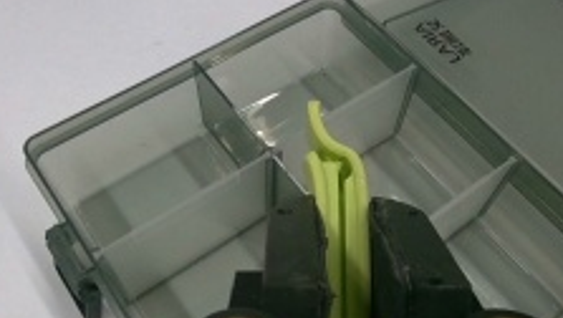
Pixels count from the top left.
Identify the one closer to the camera: the spot at (89,26) or the spot at (89,124).
=> the spot at (89,124)
camera to the spot at (210,87) distance pls
=> 19 cm
distance camera the spot at (422,112)
=> 21 cm
What depth does the camera see the spot at (3,132) at?
=> 23 cm
What is the distance between the camera and the spot at (236,122)?
=> 19 cm
From this vantage point, how far off is the spot at (213,122)?
=> 22 cm
